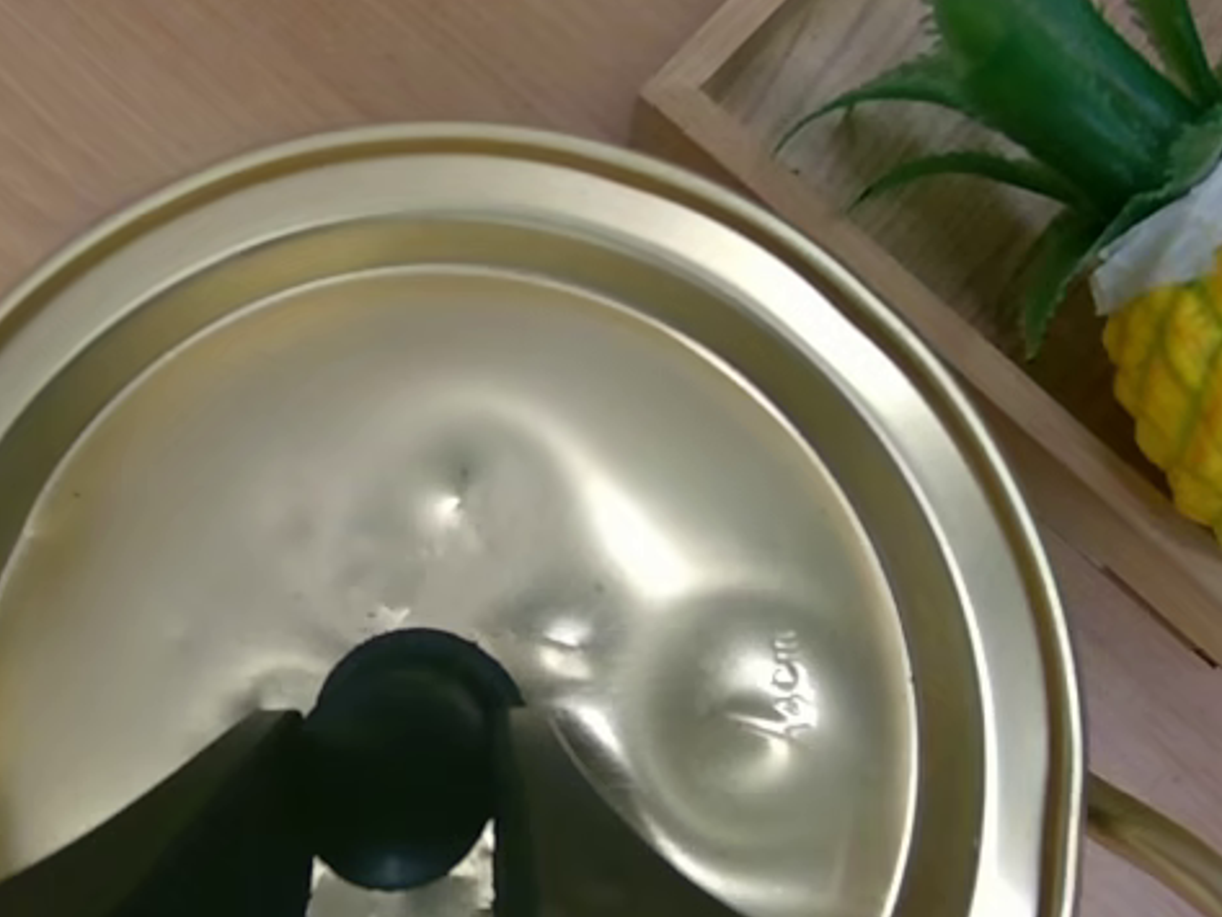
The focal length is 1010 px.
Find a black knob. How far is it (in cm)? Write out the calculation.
Location: (406, 750)
Endpoints: (367, 886), (431, 628)
Span in pixels = sqrt((431 - 367)**2 + (886 - 628)**2) = 266 px
Real span ~ 3.3 cm
Distance from the camera = focal length * real span / span in pixels = 1010 * 3.3 / 266 = 12.5 cm
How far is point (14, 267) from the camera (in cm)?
22.1
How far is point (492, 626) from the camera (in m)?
0.135
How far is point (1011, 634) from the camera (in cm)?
13.2
